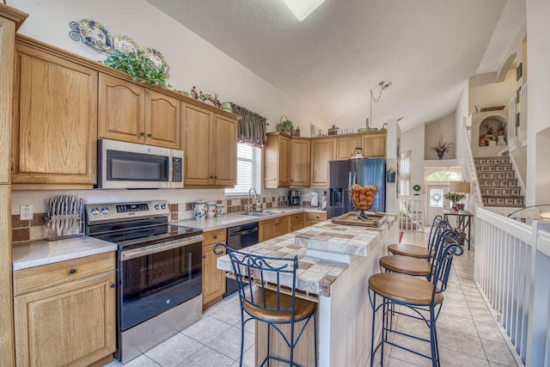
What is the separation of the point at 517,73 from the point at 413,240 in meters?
4.54

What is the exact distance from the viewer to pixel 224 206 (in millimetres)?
3494

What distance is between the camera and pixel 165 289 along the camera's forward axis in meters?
2.06

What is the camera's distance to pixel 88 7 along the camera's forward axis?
2.08 metres

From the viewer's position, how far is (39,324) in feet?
4.71

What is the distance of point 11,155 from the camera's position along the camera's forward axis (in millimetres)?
1404

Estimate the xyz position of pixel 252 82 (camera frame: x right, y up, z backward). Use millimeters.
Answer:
(-377, 1666, -4020)

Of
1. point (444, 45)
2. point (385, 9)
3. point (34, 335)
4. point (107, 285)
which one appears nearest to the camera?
point (34, 335)

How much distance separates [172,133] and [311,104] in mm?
3719

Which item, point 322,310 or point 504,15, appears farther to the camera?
point 504,15

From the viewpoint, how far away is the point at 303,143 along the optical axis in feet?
15.6

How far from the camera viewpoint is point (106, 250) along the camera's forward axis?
1711 millimetres

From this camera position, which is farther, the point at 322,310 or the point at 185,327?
the point at 185,327

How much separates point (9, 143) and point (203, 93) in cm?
210

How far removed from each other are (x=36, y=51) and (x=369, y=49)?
3.71m

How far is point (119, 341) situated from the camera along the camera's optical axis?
1.80 metres

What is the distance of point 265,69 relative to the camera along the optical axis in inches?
153

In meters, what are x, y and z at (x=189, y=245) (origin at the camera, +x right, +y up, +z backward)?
(-0.79, -0.57, -2.25)

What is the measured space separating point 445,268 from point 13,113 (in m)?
2.91

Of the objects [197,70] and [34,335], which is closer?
[34,335]

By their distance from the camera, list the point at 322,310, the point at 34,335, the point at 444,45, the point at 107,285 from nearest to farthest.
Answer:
the point at 322,310, the point at 34,335, the point at 107,285, the point at 444,45

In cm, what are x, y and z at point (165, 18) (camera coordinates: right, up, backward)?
(-121, 183, -268)

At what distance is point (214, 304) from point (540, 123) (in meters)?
4.73
